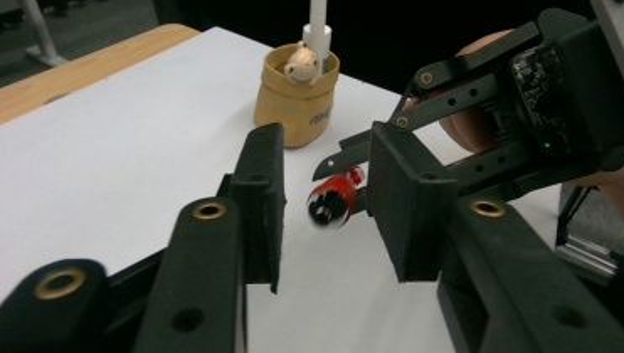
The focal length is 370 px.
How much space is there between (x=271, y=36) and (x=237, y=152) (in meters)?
0.914

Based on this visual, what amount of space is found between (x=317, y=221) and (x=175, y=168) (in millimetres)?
210

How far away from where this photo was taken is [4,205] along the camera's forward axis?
0.285m

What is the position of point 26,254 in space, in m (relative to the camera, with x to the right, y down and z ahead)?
(-0.208, 0.057, 0.259)

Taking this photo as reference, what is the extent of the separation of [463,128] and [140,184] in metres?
0.264

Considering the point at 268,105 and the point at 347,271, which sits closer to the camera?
the point at 347,271

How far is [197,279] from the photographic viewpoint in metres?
0.061

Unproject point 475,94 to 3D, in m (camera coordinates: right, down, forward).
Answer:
(0.073, -0.037, 0.164)

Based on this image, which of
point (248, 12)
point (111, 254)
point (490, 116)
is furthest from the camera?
point (248, 12)

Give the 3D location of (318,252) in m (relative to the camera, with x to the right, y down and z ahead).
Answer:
(0.005, 0.060, 0.288)

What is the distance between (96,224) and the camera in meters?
0.284

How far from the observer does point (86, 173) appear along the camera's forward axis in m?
0.319

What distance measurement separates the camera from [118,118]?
1.240 ft

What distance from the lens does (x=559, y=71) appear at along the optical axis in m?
0.145

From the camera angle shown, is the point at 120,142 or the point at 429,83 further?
the point at 120,142

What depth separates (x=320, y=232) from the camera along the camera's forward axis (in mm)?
302

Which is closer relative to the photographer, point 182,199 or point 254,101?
point 182,199

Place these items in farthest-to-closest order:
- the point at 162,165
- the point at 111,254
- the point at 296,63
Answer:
the point at 162,165 → the point at 296,63 → the point at 111,254

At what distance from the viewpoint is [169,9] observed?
138.3cm

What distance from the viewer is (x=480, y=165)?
164mm

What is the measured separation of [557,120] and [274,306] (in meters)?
0.198

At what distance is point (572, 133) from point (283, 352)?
7.78 inches

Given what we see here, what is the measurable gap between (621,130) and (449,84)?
2.60 inches
